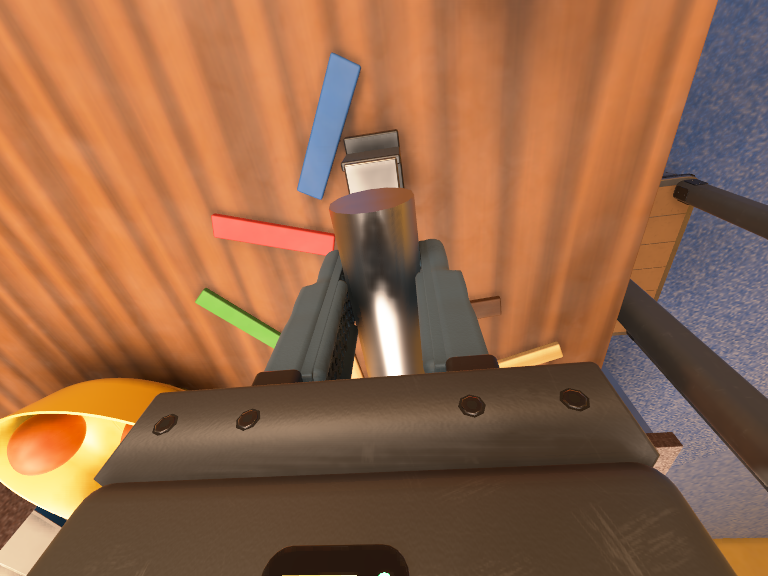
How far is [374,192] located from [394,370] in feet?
0.250

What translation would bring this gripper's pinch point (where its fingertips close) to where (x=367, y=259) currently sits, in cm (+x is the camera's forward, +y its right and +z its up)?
(-3.8, -0.7, 0.2)

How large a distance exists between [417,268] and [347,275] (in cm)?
2.8

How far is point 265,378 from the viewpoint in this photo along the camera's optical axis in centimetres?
8.4

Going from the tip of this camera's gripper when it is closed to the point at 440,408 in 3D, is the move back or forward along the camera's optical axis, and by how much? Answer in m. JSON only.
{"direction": "back", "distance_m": 0.094}

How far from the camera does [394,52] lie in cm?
26.2

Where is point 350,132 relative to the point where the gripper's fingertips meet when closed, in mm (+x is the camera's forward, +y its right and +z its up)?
(143, -32, 134)

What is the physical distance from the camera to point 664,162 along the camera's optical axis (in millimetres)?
301

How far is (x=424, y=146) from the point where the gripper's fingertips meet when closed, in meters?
0.195

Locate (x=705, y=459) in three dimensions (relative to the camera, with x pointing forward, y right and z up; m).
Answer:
(1.867, 1.855, -0.990)

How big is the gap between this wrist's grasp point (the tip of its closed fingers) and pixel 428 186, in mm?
196

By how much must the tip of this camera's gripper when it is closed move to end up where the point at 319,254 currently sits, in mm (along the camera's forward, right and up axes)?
(204, -73, 29)

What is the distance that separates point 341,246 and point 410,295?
0.033m

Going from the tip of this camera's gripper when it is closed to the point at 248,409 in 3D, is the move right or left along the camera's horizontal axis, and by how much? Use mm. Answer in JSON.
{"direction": "left", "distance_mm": 29}

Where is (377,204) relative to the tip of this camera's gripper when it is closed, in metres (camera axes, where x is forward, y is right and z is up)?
(-0.040, -0.004, 0.021)

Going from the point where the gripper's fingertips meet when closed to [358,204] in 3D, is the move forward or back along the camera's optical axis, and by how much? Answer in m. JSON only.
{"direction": "back", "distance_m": 0.037}

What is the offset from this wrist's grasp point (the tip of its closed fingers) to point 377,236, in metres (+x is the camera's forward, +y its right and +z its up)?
(-0.043, -0.004, 0.009)

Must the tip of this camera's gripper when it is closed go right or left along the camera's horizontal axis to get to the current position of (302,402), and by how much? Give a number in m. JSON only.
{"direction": "left", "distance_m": 0.018}

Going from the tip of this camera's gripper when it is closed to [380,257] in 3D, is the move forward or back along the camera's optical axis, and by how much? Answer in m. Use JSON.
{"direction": "back", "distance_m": 0.039}

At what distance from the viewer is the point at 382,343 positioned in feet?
0.445
